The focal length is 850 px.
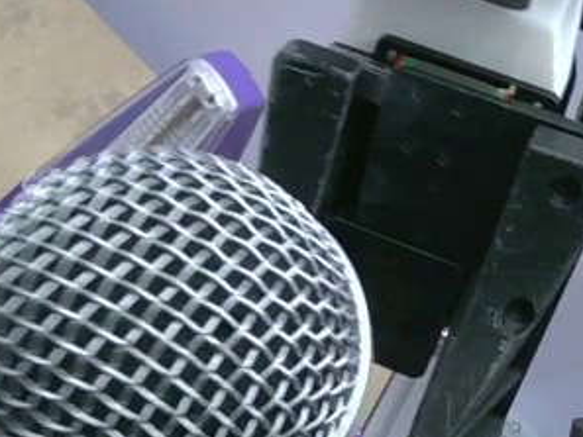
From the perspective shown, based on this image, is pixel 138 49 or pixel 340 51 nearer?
pixel 340 51

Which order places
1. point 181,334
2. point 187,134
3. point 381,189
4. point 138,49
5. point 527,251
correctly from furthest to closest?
point 138,49 → point 187,134 → point 381,189 → point 527,251 → point 181,334

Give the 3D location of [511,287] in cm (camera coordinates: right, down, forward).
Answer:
(5.3, 1.7, 19.9)

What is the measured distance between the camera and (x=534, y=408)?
2.526ft

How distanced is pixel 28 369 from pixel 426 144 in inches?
5.53

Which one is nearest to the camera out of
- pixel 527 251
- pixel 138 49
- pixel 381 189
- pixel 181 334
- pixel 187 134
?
pixel 181 334

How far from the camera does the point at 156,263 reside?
0.295 feet

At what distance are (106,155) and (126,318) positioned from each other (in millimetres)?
20

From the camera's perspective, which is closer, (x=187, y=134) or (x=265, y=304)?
(x=265, y=304)

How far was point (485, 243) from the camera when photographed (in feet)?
0.70

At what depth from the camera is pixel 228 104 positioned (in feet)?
1.47

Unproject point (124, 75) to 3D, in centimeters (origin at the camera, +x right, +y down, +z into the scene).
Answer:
(-13.5, -11.5, 72.3)

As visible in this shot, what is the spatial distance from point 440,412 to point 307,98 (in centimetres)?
8.4

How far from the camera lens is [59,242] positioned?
0.301ft

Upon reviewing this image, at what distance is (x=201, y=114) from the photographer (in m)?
0.46

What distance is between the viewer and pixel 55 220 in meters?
0.09

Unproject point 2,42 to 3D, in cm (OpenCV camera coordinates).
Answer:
(-21.1, -12.8, 66.1)

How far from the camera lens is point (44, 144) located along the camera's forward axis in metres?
0.63

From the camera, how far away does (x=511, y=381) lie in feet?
0.70

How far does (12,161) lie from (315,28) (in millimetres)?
256

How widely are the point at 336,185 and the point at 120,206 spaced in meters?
0.13

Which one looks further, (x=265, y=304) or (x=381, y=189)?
(x=381, y=189)

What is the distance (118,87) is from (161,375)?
2.124ft
